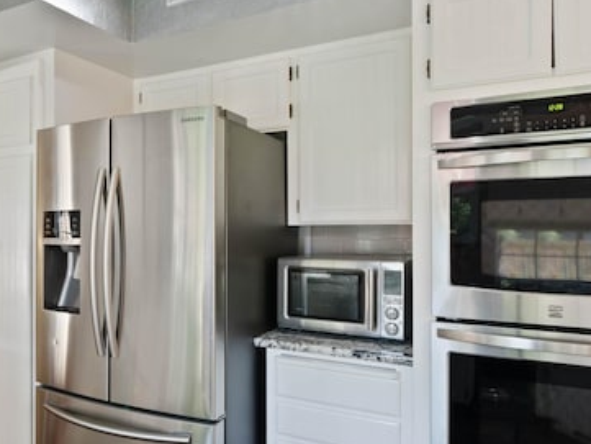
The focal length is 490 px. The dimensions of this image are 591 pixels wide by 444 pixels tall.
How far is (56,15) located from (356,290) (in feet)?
5.56

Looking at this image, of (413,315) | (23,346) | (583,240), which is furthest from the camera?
(23,346)

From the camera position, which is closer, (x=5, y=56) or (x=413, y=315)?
(x=413, y=315)

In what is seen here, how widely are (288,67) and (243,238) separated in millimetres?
979

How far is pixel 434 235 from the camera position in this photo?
184 centimetres

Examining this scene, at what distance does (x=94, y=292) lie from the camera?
1932mm

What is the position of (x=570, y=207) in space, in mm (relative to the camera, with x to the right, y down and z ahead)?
(858, -43, 1669)

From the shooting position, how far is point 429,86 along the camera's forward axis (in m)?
1.89

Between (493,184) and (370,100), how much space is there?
0.78m

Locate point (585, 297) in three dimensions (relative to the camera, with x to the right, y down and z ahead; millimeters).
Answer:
(889, 238, 1637)

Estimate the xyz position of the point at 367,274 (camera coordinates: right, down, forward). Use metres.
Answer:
(0.28, 0.22, 2.04)

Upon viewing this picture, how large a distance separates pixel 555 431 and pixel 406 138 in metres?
1.25

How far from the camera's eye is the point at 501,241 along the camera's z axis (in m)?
1.75

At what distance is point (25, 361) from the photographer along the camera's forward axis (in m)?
2.31

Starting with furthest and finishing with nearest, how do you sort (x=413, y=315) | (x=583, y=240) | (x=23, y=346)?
1. (x=23, y=346)
2. (x=413, y=315)
3. (x=583, y=240)

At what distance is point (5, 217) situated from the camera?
94.7 inches

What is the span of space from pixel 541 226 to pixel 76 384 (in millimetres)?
1878

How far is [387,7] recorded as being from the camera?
6.81ft

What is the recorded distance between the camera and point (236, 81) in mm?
2614

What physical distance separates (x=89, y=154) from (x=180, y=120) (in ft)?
1.54

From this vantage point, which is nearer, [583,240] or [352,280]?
[583,240]

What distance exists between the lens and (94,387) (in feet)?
6.38

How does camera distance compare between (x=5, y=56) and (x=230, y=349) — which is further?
(x=5, y=56)
